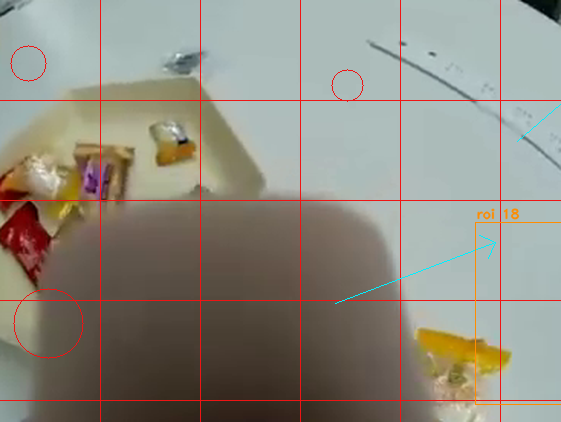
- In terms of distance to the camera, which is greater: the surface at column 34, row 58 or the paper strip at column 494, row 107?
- The surface at column 34, row 58
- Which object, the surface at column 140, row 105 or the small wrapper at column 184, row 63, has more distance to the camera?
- The small wrapper at column 184, row 63
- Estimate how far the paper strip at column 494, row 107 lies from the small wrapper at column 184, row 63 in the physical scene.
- Around 29 cm
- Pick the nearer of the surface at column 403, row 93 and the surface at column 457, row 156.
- The surface at column 457, row 156
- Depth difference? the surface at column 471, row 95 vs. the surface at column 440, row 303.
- Around 10 cm
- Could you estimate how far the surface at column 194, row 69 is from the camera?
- Around 26 cm
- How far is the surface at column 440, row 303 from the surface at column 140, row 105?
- Around 24 cm
